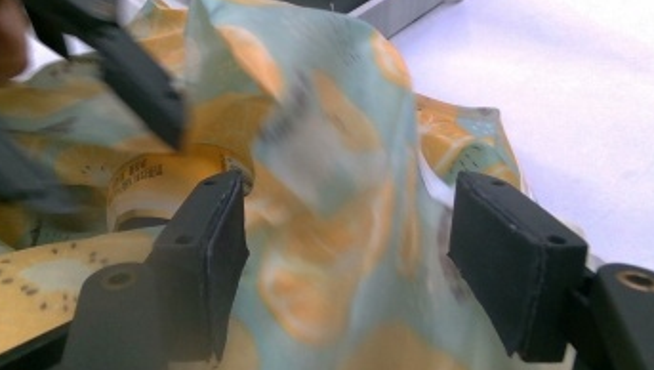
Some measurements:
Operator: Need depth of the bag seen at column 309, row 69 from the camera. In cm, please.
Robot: 10.6 cm
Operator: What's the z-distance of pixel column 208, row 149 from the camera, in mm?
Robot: 141 mm
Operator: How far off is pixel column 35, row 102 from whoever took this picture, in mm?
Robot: 153 mm
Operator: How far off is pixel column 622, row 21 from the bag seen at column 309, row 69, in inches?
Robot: 10.2 in
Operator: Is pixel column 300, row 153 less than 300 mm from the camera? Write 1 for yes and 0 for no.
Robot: 1
